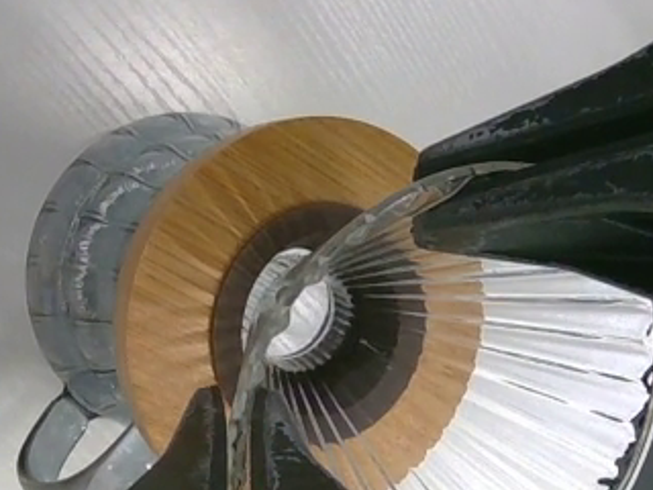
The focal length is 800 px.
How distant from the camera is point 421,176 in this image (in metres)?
0.149

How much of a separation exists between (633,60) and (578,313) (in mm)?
86

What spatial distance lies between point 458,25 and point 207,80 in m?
0.116

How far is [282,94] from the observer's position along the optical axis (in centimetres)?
30.0

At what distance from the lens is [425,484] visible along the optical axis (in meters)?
0.194

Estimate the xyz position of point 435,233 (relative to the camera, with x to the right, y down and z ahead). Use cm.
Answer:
(2.0, -0.2, 15.1)

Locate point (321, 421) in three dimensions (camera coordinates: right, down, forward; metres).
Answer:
(-0.001, 0.042, 0.186)

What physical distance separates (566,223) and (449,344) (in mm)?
61

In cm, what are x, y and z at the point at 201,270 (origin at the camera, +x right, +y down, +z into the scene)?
(-2.8, 0.6, 17.6)

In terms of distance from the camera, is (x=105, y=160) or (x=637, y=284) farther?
(x=105, y=160)

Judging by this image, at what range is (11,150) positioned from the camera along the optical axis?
250 mm

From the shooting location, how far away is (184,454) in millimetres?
107

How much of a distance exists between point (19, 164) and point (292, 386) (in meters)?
0.127

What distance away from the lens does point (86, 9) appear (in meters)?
0.260

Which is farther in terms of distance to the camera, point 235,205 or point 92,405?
point 92,405

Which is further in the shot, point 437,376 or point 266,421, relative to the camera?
point 437,376

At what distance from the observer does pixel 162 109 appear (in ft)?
0.904

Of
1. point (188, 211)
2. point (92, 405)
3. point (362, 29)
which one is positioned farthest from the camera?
point (362, 29)

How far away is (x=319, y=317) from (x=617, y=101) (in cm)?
9.1

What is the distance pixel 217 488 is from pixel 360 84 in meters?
0.242

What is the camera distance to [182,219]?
0.175 m

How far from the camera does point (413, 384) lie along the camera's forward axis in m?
0.192

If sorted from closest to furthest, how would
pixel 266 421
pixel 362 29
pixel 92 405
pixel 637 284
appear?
pixel 266 421 < pixel 637 284 < pixel 92 405 < pixel 362 29
